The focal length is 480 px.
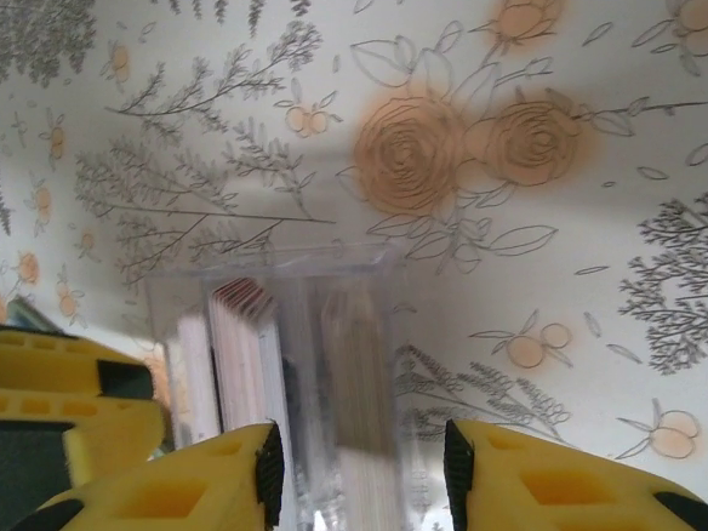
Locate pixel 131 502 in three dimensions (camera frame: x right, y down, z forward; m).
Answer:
(-0.031, 0.033, 0.065)

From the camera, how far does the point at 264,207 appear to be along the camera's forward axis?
0.195 metres

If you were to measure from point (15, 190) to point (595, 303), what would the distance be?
304 mm

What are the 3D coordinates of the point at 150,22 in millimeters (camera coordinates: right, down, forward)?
(-92, -110, 212)

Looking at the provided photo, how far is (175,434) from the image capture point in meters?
0.225

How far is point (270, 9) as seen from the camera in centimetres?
18.3

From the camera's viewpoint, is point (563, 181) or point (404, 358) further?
point (404, 358)

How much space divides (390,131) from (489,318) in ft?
0.240

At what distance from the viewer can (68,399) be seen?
0.492 feet

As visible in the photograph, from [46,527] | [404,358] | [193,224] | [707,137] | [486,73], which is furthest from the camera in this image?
[193,224]

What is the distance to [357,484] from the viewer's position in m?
0.159

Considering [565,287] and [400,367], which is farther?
[400,367]

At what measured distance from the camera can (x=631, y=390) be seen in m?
0.142

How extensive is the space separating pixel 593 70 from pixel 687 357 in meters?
0.088

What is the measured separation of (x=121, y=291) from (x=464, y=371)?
0.176 meters

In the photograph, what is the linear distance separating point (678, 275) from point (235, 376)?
0.134 metres

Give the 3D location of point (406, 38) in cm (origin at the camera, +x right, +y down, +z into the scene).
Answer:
(1.8, -7.8, 16.1)

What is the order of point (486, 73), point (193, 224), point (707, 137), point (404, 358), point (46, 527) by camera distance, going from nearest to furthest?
point (46, 527)
point (707, 137)
point (486, 73)
point (404, 358)
point (193, 224)

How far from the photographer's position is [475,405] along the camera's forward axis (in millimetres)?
164

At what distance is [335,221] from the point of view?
0.594ft

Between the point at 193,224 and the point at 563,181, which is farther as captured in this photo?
the point at 193,224

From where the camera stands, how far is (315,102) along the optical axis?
179 mm
